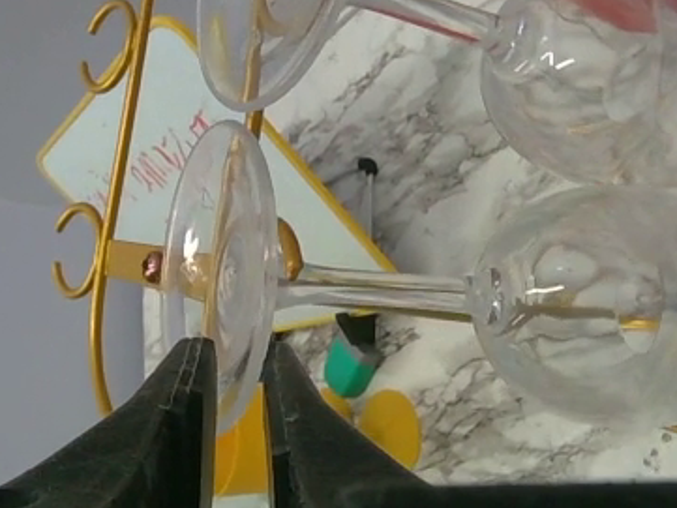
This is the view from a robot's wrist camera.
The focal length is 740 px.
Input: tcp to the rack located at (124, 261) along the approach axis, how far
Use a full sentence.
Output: In the pointing direction, the distance still to close between the jaws and the rack located at (124, 261) is 6.6 cm.
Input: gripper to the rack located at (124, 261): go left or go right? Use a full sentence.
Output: To center on the rack located at (124, 261), the arm must translate left.
